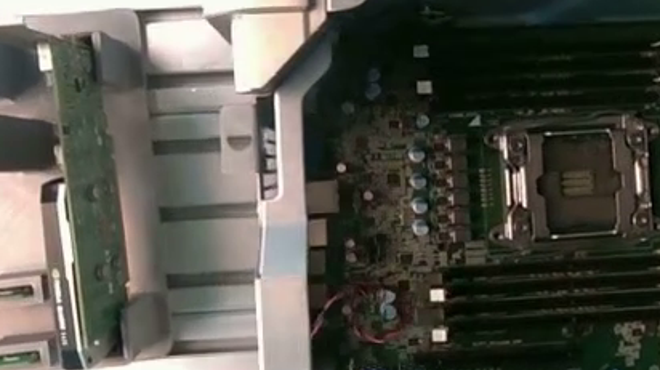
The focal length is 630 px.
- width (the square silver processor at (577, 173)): 0.085 m
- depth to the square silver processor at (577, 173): 0.363 m
